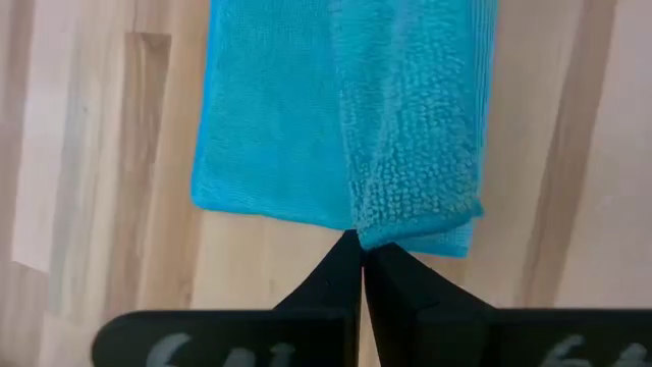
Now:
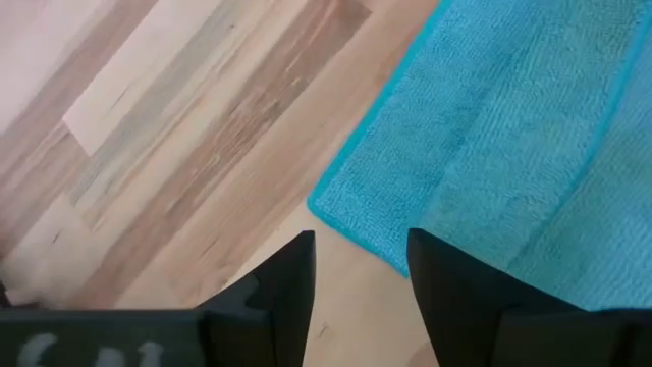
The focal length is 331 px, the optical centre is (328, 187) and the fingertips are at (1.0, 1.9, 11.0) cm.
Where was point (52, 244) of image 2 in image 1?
[60, 350]
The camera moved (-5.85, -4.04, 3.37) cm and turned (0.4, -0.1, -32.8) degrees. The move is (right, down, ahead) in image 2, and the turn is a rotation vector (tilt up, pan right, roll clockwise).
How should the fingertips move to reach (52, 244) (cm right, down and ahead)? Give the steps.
In image 1: (60, 350)
Lens distortion: small
Corrected for the turn = (60, 350) rotated by (-0.4, 0.1, 32.8) degrees = (14, 181)
Parallax in y = 181 − 244 = -63 px
Pixels from centre = 181 − 187 = -6 px
Depth = (focal length × move down − pixels from centre × move ahead) / parallax = (331 × (-4.04) − (-6) × 3.37) / (-63) = (-1337.24 − (-20.22)) / (-63) = -1317.02 / (-63) = 20.9 cm
Right of the camera ≈ -17.7 cm
Down from the camera ≈ 3.7 cm
From the fingertips = (right, down, depth) − fingertips = (-17.7, 3.7, 20.9) − (1.0, 1.9, 11.0) = (-18.7, 1.8, 9.9) cm
Would closing now pinch that exact spot? no
